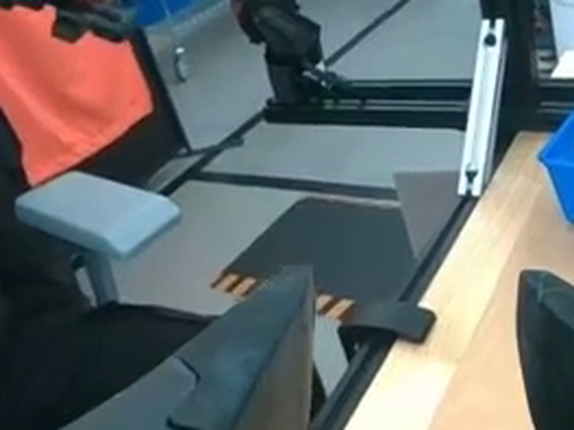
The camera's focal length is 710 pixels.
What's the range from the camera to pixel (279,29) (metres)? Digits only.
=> 0.70
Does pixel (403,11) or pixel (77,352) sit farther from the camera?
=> pixel (403,11)
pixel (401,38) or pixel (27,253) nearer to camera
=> pixel (27,253)
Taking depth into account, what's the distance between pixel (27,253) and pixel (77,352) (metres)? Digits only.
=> 0.15
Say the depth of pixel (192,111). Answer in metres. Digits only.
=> 3.09
